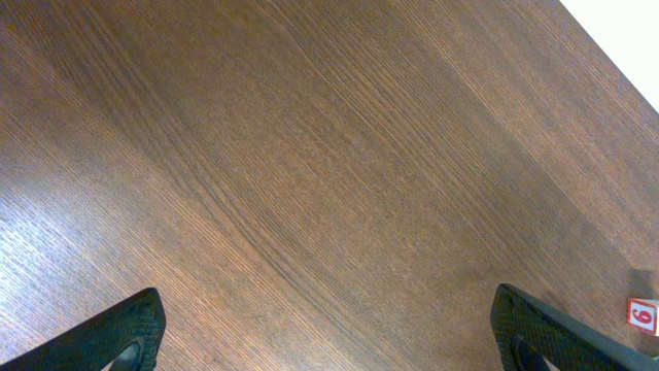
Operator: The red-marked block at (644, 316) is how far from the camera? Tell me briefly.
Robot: Looking through the camera, the red-marked block at (644, 316) is about 0.346 m away.
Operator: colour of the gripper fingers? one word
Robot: Black
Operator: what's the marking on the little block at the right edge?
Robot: It has a red character that looks like a 6 or 9 inside a red border.
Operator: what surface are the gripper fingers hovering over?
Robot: a brown wood-grain surface
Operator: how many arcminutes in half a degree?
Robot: 30 arcminutes
